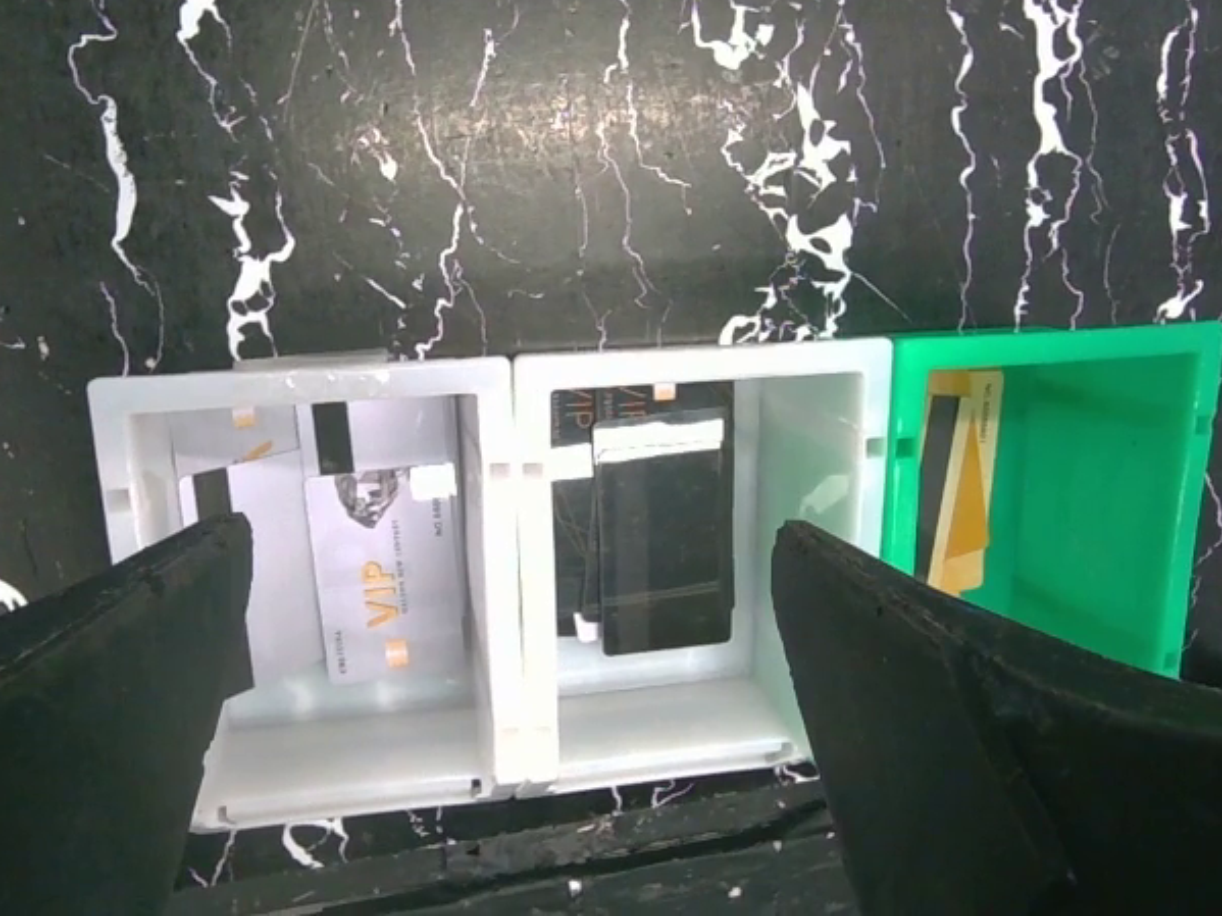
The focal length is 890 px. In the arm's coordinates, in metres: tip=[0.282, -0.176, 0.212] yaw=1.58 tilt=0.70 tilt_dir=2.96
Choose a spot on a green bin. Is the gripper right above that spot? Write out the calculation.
Green bin: at (1110, 386)
Spot straight below the gripper: (436, 386)
Gap right in the image ~ 0.247 m
Gap up in the image ~ 0.002 m
Image right, in the arm's axes = (cos(yaw), sin(yaw)) = (cos(1.58), sin(1.58)) = (-0.009, 1.000)
Image up, in the arm's axes = (-sin(yaw), cos(yaw)) = (-1.000, -0.009)
Move = gap right * image right + gap up * image up = 0.247 * (-0.009, 1.000) + 0.002 * (-1.000, -0.009) = (-0.004, 0.247) m
Goal = tip + move = (0.282, -0.176) + (-0.004, 0.247) = (0.278, 0.071) m
Distance to move = sqrt((-0.004)**2 + 0.247**2) = 0.247 m
Lined up (within 0.02 m)? 0.247 >= 0.02, so no
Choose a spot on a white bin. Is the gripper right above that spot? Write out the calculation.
White bin: at (666, 713)
Spot straight below the gripper: (436, 386)
Gap right in the image ~ 0.090 m
Gap up in the image ~ -0.134 m
Image right, in the arm's axes = (cos(yaw), sin(yaw)) = (cos(1.58), sin(1.58)) = (-0.009, 1.000)
Image up, in the arm's axes = (-sin(yaw), cos(yaw)) = (-1.000, -0.009)
Move = gap right * image right + gap up * image up = 0.090 * (-0.009, 1.000) + (-0.134) * (-1.000, -0.009) = (0.133, 0.091) m
Goal = tip + move = (0.282, -0.176) + (0.133, 0.091) = (0.415, -0.085) m
Distance to move = sqrt(0.133**2 + 0.091**2) = 0.161 m
Lined up (within 0.02 m)? 0.161 >= 0.02, so no
